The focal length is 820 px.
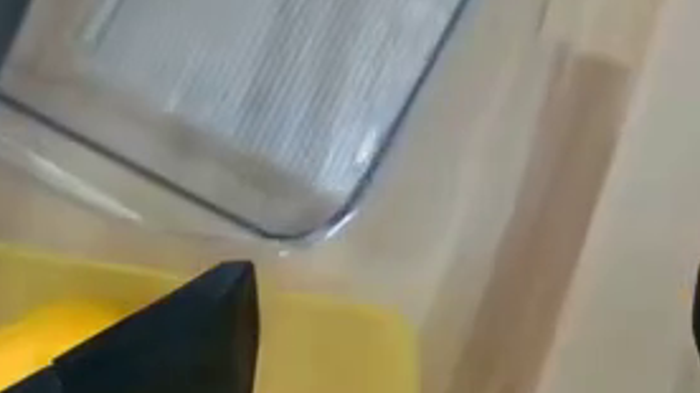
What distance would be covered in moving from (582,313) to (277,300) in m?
0.106

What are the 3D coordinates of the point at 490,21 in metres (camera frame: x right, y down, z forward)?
(0.051, -0.064, 0.294)

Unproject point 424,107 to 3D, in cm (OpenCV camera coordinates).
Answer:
(2.7, -3.2, 29.5)

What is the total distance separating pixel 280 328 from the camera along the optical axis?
29.4 cm

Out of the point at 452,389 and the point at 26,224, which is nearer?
the point at 452,389

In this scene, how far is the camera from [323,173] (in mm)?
298

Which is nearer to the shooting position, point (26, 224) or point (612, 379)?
point (612, 379)

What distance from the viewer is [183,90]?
0.308m

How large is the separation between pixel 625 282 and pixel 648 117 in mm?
58

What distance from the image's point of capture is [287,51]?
30.4cm

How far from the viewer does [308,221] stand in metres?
0.297

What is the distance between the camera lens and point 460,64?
294 millimetres

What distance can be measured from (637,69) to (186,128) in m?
0.165

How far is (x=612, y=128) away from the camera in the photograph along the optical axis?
0.933 feet

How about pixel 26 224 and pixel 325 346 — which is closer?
pixel 325 346

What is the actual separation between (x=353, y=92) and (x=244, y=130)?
0.042m

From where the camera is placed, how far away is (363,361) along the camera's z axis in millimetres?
290

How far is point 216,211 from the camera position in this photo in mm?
302

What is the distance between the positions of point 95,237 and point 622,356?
19.3cm

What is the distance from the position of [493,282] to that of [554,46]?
87 mm

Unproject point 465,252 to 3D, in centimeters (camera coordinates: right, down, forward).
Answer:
(4.1, 1.9, 28.8)
